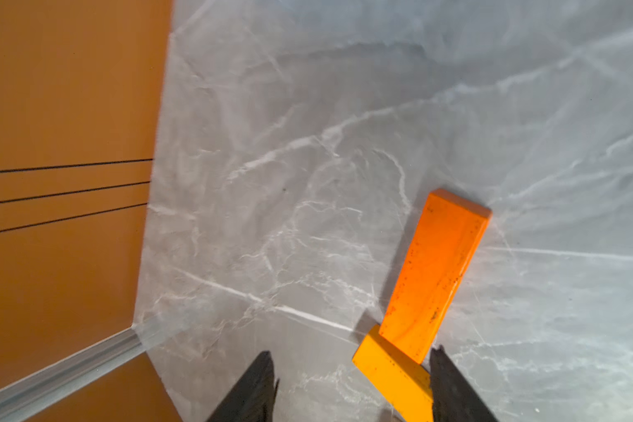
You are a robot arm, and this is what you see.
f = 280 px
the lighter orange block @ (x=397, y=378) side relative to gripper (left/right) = Right
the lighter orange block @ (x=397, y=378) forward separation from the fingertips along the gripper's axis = 4.7 cm
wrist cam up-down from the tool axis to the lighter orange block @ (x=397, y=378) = 7.6 cm down
